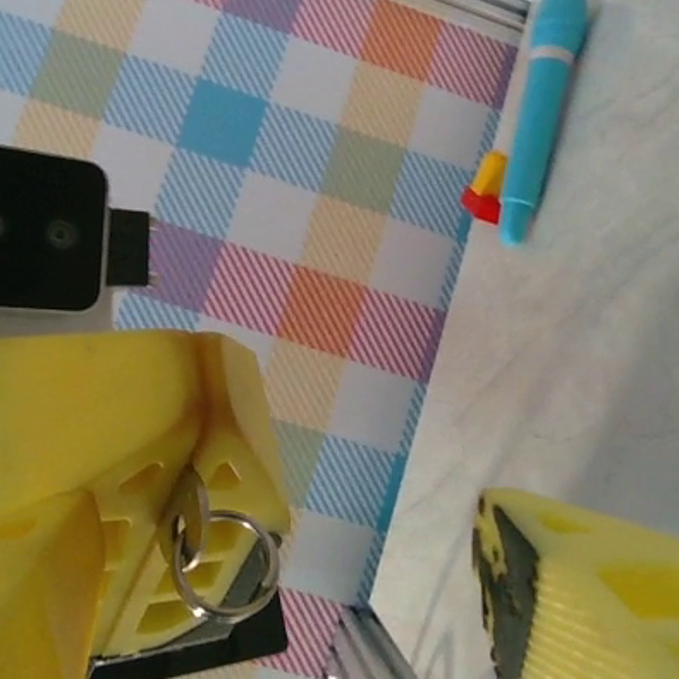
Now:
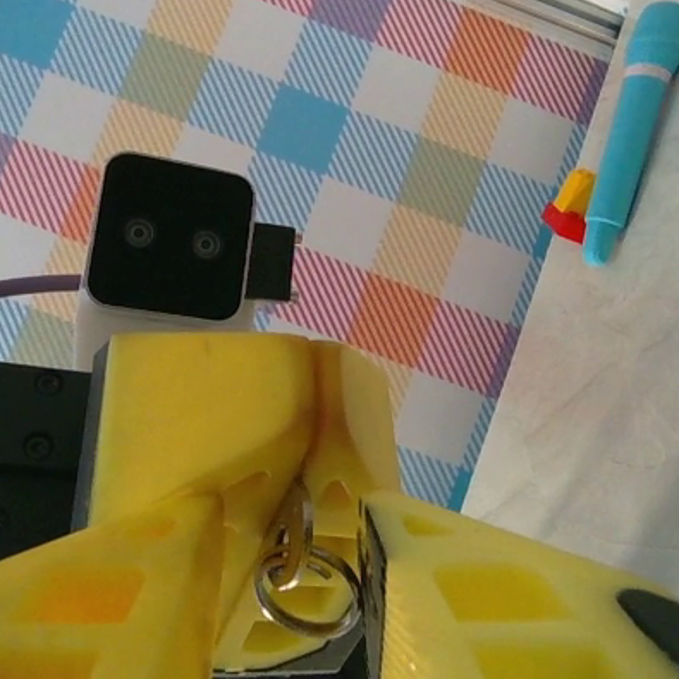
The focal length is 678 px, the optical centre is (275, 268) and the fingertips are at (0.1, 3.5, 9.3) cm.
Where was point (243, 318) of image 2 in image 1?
[102, 308]
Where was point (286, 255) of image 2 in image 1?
[143, 241]
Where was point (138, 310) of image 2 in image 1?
out of view
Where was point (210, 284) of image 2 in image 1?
[68, 275]
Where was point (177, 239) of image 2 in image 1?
[30, 231]
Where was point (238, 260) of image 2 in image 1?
[95, 249]
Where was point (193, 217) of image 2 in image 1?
[45, 207]
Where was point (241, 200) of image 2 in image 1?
[94, 187]
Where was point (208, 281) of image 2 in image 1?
[66, 272]
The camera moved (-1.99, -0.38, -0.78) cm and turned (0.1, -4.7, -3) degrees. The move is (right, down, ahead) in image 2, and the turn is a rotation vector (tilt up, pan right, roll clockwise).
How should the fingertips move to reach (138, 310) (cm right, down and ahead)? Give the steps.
Match in image 1: out of view, so can't triangulate
Depth by eye ≈ 17.4 cm
Right of the camera = (x − centre x) × depth ÷ focal length = (138 − 275) × 17.4 ÷ 678 = -3.5 cm
Down from the camera = (y − centre y) × depth ÷ focal length = (310 − 268) × 17.4 ÷ 678 = 1.1 cm
From the fingertips = (right, down, depth) − fingertips = (-3.5, 1.1, 17.4) − (0.1, 3.5, 9.3) = (-3.6, -2.4, 8.1) cm
Between the fingers? no
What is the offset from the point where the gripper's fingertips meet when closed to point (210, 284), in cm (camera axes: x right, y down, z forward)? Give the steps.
Match in image 1: (68, 275)
Lens distortion: small
Corrected for the turn = (68, 275) rotated by (-0.1, 4.7, 3) degrees = (127, 267)
Disparity in x = 127 − 210 = -83 px
Pixels from centre = 127 − 275 = -148 px
Depth = (focal length × move right − pixels from centre × move ahead) ÷ disparity = (678 × (-1.99) − (-148) × (-0.78)) ÷ (-83) = (-1349.22 − 115.44) ÷ (-83) = -1464.66 ÷ (-83) = 17.6 cm
Right of the camera = (x − centre x) × depth ÷ focal length = (210 − 275) × 17.6 ÷ 678 = -1.7 cm
Down from the camera = (y − centre y) × depth ÷ focal length = (284 − 268) × 17.6 ÷ 678 = 0.4 cm
From the fingertips = (right, down, depth) − fingertips = (-1.7, 0.4, 17.6) − (0.1, 3.5, 9.3) = (-1.8, -3.1, 8.3) cm
Between the fingers? no
